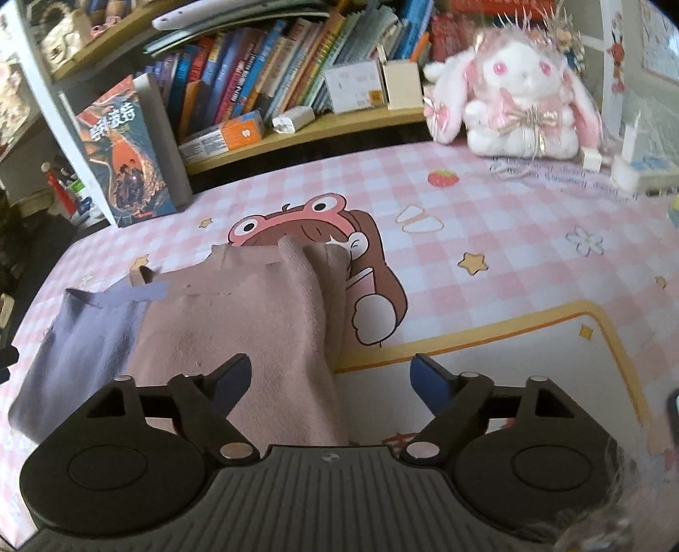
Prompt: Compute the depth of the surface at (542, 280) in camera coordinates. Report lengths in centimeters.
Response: 21.2 centimeters.

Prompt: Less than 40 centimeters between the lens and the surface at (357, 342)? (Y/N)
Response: Y.

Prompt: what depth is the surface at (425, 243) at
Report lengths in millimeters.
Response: 271 millimeters.

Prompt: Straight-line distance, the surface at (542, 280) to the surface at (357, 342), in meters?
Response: 0.156 meters.

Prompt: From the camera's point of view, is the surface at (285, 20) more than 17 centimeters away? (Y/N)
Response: Y.

